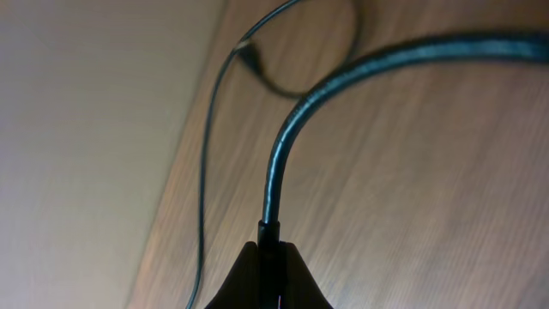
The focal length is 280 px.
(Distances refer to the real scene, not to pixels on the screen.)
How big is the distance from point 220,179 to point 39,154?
0.192m

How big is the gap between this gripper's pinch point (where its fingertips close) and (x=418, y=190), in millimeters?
165

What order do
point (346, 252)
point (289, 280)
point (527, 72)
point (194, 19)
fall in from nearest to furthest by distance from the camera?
point (289, 280) → point (527, 72) → point (346, 252) → point (194, 19)

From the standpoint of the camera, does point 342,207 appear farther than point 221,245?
No

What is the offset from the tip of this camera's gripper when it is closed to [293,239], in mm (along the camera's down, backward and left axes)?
(49, -178, -22)

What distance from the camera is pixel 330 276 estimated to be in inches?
9.68

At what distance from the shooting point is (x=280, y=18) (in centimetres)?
32.3

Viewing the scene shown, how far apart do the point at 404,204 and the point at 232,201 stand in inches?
7.33

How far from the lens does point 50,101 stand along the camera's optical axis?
0.282m

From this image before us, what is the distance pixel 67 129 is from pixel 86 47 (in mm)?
90

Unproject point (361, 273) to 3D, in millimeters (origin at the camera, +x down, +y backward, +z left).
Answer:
(100, -231, -75)

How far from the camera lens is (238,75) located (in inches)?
13.83

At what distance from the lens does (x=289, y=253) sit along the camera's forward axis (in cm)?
8.1

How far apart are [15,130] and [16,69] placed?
5.9cm

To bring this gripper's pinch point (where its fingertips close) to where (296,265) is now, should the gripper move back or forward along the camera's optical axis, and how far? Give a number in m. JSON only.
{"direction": "back", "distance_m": 0.021}

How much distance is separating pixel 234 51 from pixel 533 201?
12.92 inches

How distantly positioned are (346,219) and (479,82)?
0.480ft

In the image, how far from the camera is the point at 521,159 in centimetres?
18.1

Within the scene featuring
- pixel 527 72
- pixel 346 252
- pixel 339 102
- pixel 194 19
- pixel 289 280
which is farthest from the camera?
pixel 194 19

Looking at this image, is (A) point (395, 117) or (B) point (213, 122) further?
(B) point (213, 122)

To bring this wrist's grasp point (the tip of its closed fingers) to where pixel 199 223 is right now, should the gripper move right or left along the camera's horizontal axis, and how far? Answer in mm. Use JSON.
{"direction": "left", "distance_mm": 92}

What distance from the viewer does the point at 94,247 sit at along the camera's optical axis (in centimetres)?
36.8

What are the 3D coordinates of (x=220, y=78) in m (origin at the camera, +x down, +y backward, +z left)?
(-0.100, -0.371, 0.068)

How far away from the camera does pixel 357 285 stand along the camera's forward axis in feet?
0.759

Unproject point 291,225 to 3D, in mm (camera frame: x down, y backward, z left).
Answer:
(71, -277, -20)

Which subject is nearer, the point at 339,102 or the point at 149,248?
the point at 339,102

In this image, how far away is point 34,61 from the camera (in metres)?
0.263
